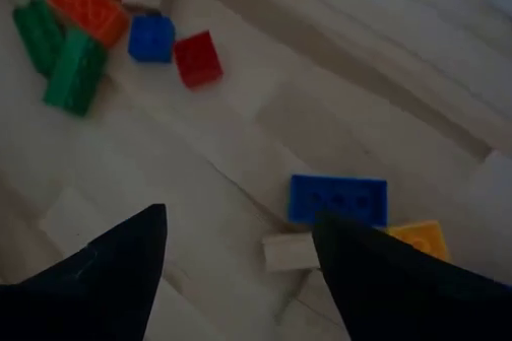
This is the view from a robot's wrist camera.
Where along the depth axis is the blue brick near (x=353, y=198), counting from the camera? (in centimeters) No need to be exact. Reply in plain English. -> The blue brick near (x=353, y=198) appears at a camera distance of 23 centimeters.
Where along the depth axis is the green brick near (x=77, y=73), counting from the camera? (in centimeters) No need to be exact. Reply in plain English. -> The green brick near (x=77, y=73) appears at a camera distance of 26 centimeters.
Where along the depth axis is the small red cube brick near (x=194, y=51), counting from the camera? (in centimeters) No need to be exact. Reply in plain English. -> The small red cube brick near (x=194, y=51) appears at a camera distance of 26 centimeters.
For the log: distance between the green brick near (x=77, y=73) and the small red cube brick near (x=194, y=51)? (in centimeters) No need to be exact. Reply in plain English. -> The vector from the green brick near (x=77, y=73) to the small red cube brick near (x=194, y=51) has a length of 9 centimeters.
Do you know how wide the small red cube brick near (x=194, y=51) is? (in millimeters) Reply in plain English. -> Width-wise, the small red cube brick near (x=194, y=51) comes in at 32 millimeters.
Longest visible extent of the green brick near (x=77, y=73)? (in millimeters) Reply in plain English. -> Along its longest axis, the green brick near (x=77, y=73) measures 61 millimeters.
